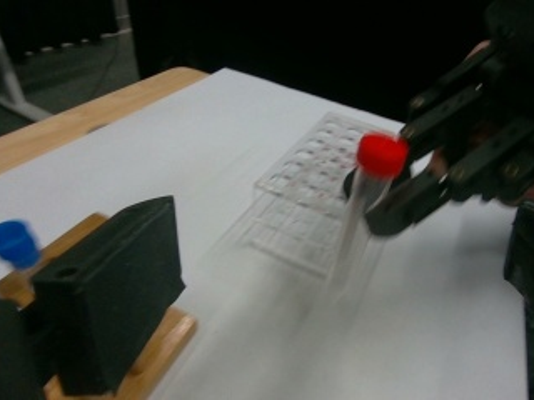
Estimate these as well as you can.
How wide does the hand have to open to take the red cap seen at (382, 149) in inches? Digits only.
0.9
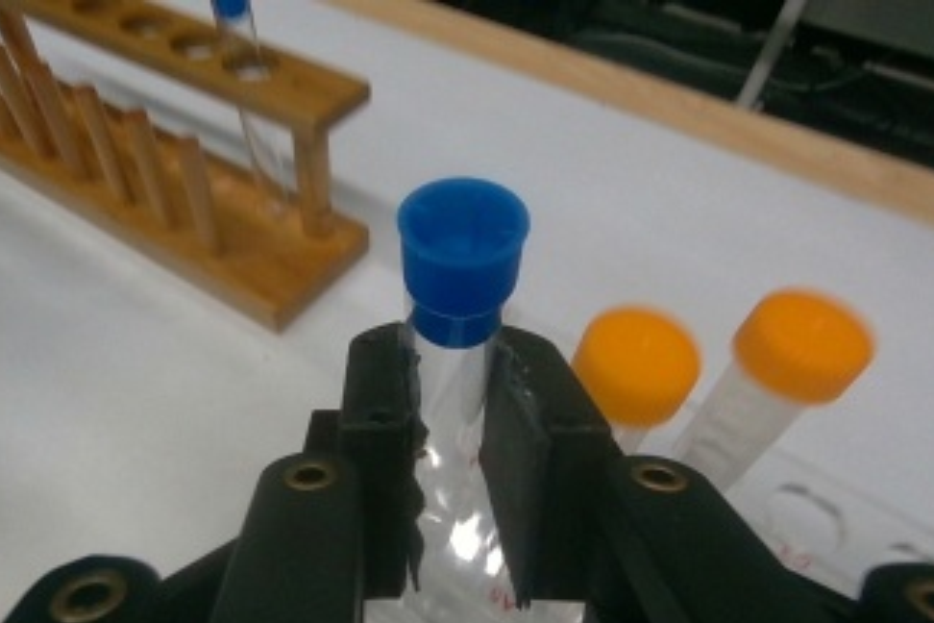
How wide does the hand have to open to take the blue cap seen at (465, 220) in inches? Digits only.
0.5
